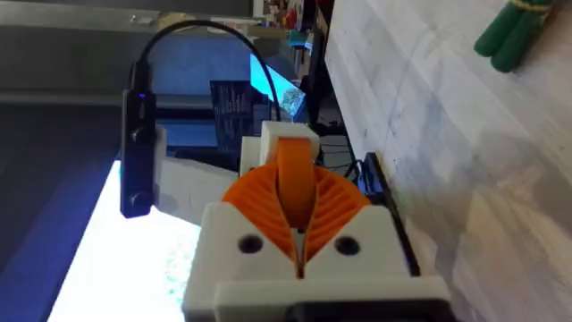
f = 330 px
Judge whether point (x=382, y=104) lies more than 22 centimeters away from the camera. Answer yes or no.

Yes

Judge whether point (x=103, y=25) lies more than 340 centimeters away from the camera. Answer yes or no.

No

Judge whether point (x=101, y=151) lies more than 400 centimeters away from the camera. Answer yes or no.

No

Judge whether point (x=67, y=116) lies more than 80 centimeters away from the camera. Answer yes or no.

Yes

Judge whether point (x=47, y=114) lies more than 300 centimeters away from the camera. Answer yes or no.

No

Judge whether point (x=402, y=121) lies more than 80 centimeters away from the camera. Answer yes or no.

No

